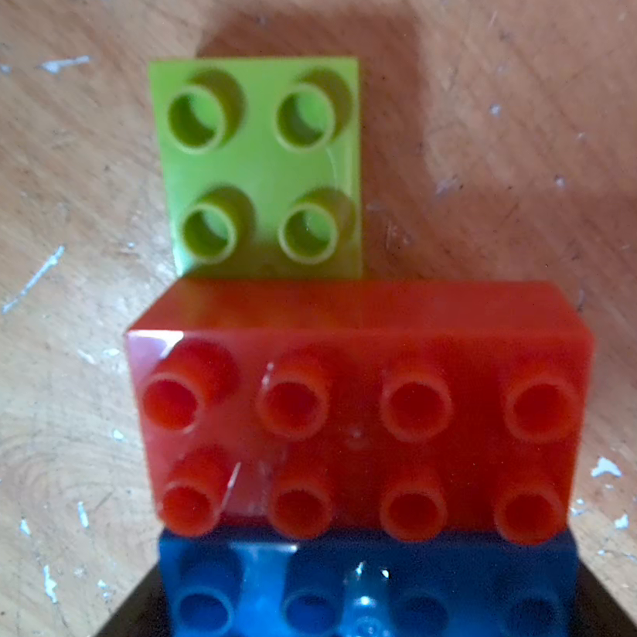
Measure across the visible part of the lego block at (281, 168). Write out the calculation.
Physical size ~ 3.1 cm
Edges: (162, 170), (359, 167)
Size in the image = sqrt((359 - 162)**2 + (170 - 167)**2) = 197 px
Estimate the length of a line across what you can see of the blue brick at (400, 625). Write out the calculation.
Physical size ~ 6.1 cm
Edges: (172, 623), (566, 628)
Size in the image = sqrt((566 - 172)**2 + (628 - 623)**2) = 394 px
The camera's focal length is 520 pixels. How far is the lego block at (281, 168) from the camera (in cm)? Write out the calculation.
Distance = focal length * physical size / size in the image = 520 * 3.1 / 197 = 8.2 cm
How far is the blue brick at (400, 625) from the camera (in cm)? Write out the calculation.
Distance = focal length * physical size / size in the image = 520 * 6.1 / 394 = 8.1 cm
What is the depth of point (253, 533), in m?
0.080
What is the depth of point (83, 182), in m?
0.104
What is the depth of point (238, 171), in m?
0.083
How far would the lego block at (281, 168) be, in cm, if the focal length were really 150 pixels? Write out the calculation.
Distance = focal length * physical size / size in the image = 150 * 3.1 / 197 = 2.4 cm
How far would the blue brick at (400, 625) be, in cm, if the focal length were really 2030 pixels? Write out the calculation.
Distance = focal length * physical size / size in the image = 2030 * 6.1 / 394 = 31.4 cm
